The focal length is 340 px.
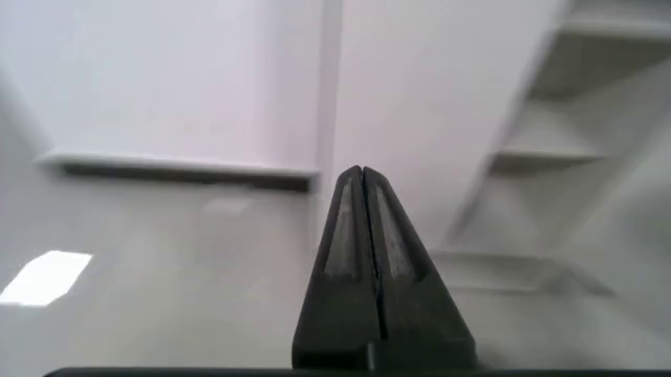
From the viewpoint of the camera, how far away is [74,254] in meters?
0.653

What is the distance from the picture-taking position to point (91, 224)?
695 mm

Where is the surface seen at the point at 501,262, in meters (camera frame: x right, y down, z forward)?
(0.335, 0.141, 0.689)

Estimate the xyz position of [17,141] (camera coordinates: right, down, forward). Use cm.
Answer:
(-76.0, -12.1, 81.2)

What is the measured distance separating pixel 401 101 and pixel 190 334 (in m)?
0.508

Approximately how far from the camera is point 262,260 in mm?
662

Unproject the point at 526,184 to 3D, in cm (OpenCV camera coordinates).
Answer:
(37.3, -1.5, 66.6)

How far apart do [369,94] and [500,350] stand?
509 millimetres

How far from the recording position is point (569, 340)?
0.620 metres

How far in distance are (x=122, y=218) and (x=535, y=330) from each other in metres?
0.838

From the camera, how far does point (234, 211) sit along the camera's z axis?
72.6 cm

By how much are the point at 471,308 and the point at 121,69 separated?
0.759 metres

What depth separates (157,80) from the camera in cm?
60.0

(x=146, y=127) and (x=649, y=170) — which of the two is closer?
(x=649, y=170)

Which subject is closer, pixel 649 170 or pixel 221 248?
pixel 649 170

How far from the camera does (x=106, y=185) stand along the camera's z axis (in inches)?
29.58

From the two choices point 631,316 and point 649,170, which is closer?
point 649,170

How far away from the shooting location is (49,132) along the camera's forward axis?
0.690 m

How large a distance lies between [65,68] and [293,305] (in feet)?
1.876

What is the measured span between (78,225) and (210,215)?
0.865 feet

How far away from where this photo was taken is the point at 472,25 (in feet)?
1.058
